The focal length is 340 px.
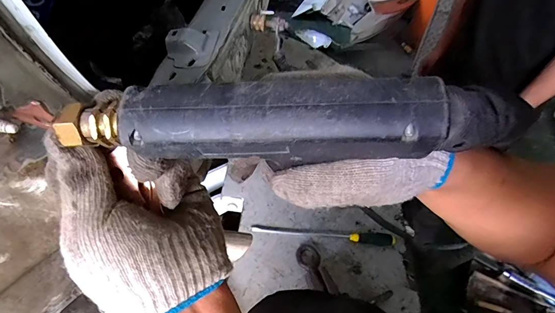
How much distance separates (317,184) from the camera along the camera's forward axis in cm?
19.9

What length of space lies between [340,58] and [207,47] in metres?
2.445

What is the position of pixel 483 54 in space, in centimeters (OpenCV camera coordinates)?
(66.6, -33.0, 109.1)

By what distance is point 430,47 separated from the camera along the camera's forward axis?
221.3 centimetres

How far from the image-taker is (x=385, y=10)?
103.15 inches

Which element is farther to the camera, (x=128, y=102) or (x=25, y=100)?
(x=25, y=100)

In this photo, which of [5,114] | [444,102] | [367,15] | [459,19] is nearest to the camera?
[444,102]

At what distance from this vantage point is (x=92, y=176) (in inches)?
8.04

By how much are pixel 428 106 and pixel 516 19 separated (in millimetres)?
1012

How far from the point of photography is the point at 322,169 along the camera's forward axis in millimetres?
200

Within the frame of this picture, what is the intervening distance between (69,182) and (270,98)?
0.130 m

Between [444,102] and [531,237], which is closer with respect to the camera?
[444,102]

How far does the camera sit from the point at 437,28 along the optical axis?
210.9 cm

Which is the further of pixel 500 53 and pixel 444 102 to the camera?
pixel 500 53

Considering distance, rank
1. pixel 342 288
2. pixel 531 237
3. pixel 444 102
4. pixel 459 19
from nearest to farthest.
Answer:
1. pixel 444 102
2. pixel 531 237
3. pixel 342 288
4. pixel 459 19

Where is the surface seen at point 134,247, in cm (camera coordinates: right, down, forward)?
(-8.0, 5.1, 19.1)

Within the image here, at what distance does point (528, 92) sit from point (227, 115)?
1371mm

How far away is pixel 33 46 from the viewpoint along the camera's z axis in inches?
8.21

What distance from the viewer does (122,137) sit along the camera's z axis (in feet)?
0.574

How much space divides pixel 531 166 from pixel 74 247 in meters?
0.362

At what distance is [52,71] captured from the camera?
0.225 meters

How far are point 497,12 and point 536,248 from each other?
877mm

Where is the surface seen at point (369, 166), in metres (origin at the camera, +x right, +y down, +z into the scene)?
(0.053, 0.006, 0.195)
